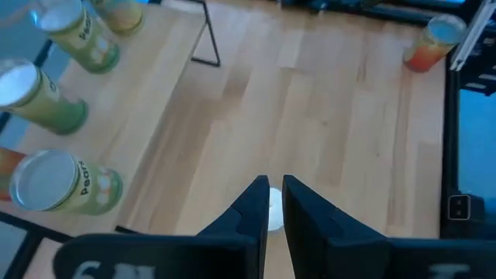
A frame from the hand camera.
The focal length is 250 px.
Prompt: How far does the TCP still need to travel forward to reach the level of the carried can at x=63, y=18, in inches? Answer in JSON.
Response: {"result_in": 10.8}

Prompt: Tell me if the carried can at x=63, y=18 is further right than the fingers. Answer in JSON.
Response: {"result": false}

